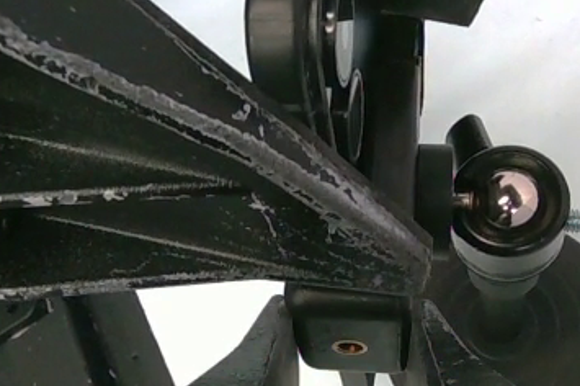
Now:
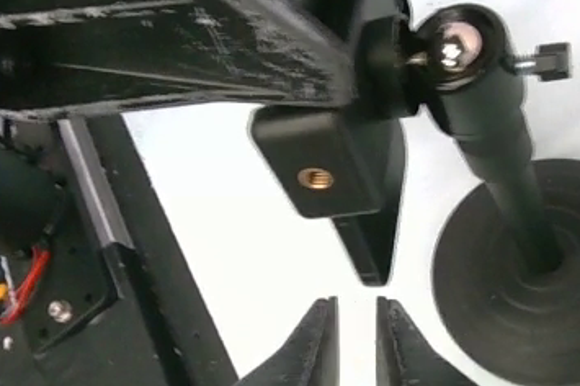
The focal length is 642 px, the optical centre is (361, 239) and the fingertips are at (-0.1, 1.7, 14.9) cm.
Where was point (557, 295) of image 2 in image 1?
[509, 365]
